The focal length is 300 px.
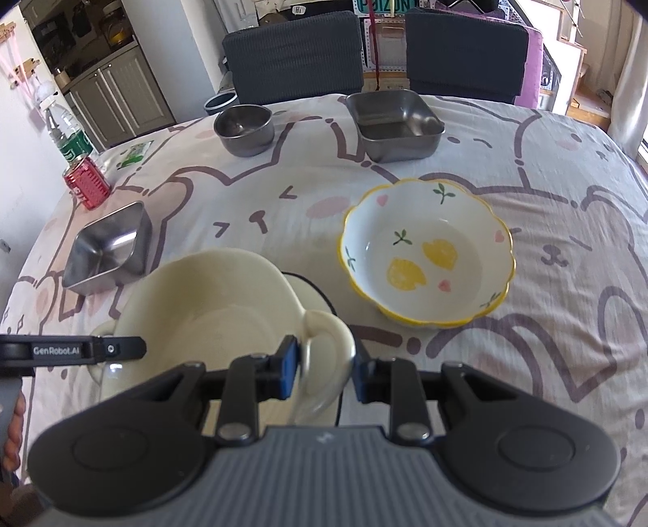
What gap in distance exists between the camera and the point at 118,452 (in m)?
0.042

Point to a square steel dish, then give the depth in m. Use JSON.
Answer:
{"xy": [395, 121], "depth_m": 0.398}

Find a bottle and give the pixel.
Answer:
(66, 133)

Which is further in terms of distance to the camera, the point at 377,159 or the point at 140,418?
the point at 377,159

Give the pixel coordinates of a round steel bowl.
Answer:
[244,130]

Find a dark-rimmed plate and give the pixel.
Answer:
(319, 291)

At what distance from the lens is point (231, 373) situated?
82mm

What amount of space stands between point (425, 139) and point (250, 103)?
708 millimetres

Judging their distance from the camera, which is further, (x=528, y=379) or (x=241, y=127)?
(x=241, y=127)

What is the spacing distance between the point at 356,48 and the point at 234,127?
0.515 meters

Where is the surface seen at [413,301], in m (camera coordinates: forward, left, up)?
(0.250, -0.077, -0.022)

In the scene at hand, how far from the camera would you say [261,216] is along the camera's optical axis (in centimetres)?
33.2

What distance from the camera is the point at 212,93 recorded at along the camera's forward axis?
1.762 metres

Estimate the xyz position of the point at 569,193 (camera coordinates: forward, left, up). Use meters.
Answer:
(0.287, -0.322, 0.107)

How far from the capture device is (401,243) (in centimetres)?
27.7

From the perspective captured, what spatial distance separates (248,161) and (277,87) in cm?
54.0

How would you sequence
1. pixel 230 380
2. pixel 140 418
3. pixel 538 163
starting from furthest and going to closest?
pixel 538 163, pixel 230 380, pixel 140 418

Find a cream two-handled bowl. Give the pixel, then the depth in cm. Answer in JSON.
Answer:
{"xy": [211, 307], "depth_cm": 19.7}

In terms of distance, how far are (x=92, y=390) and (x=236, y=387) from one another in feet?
0.996

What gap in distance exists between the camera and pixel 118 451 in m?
0.042

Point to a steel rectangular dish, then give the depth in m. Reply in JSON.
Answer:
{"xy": [105, 252], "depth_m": 0.349}

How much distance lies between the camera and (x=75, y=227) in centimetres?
40.6

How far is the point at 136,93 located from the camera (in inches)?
67.19
